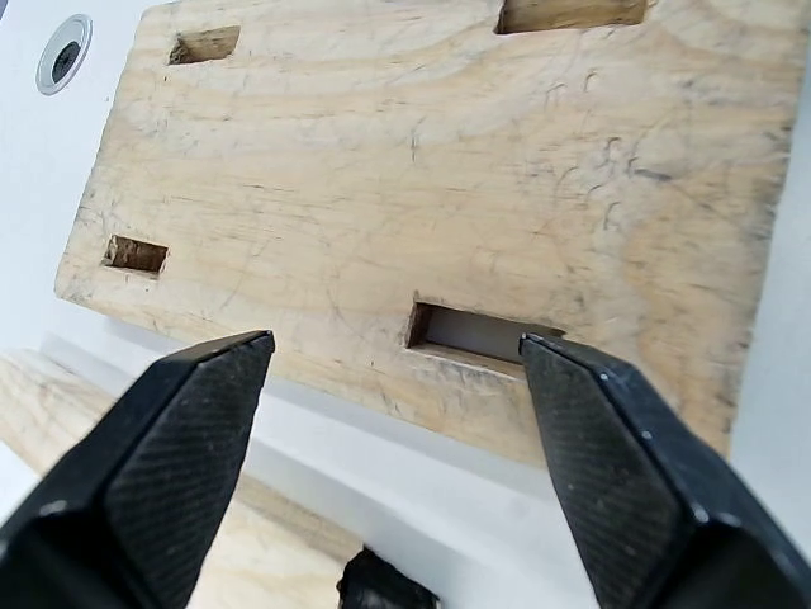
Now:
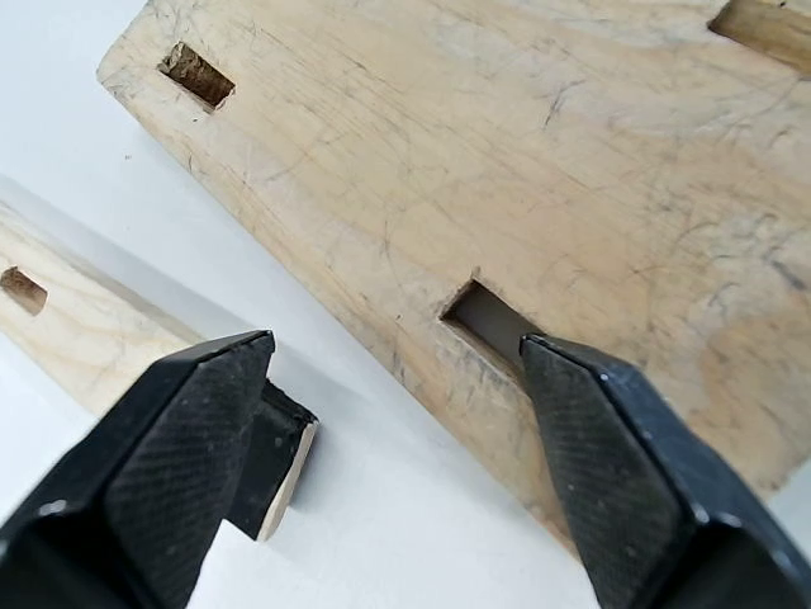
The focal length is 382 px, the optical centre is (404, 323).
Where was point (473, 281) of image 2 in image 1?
moved
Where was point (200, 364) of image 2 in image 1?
on the gripper
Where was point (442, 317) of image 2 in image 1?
moved
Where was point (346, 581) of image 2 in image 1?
out of view
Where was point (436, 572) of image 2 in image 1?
out of view
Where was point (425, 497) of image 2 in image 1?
out of view
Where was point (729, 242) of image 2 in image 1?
moved
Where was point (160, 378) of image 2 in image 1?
on the gripper
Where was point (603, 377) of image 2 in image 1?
on the gripper
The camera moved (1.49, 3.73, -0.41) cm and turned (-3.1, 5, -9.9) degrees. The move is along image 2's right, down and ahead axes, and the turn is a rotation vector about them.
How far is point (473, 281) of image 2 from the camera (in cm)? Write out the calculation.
In image 1: it moved, so can't triangulate
Depth by eye ≈ 10.2 cm
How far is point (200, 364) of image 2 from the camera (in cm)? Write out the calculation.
In image 1: it moves with the camera, so can't triangulate
Depth by eye ≈ 7.0 cm
